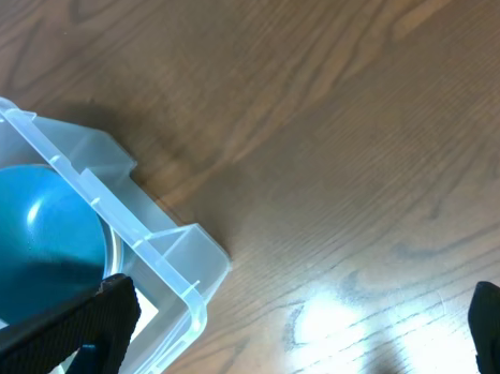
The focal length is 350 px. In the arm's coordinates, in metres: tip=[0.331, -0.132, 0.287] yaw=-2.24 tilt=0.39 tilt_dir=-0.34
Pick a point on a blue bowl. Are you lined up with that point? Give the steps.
Blue bowl: at (30, 228)
Spot straight below the gripper: (336, 196)
Gap right in the image: about -0.355 m
Gap up in the image: about -0.041 m
Image right, in the arm's axes = (cos(yaw), sin(yaw)) = (cos(-2.24), sin(-2.24)) = (-0.620, -0.784)
Image up, in the arm's axes = (-sin(yaw), cos(yaw)) = (0.784, -0.620)
Move = gap right * image right + gap up * image up = -0.355 * (-0.620, -0.784) + (-0.041) * (0.784, -0.620) = (0.188, 0.304) m
Target = tip + move = (0.331, -0.132) + (0.188, 0.304) = (0.519, 0.172) m
Distance to move = sqrt(0.188^2 + 0.304^2) = 0.357 m
Lined up (within 0.02 m)? 0.357 >= 0.02, so no
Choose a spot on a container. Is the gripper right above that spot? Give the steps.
Container: at (176, 263)
Spot straight below the gripper: (336, 196)
Gap right in the image: about -0.143 m
Gap up in the image: about -0.054 m
Image right, in the arm's axes = (cos(yaw), sin(yaw)) = (cos(-2.24), sin(-2.24)) = (-0.620, -0.784)
Image up, in the arm's axes = (-sin(yaw), cos(yaw)) = (0.784, -0.620)
Move = gap right * image right + gap up * image up = -0.143 * (-0.620, -0.784) + (-0.054) * (0.784, -0.620) = (0.046, 0.146) m
Target = tip + move = (0.331, -0.132) + (0.046, 0.146) = (0.377, 0.014) m
Distance to move = sqrt(0.046^2 + 0.146^2) = 0.153 m
Lined up (within 0.02 m)? 0.153 >= 0.02, so no
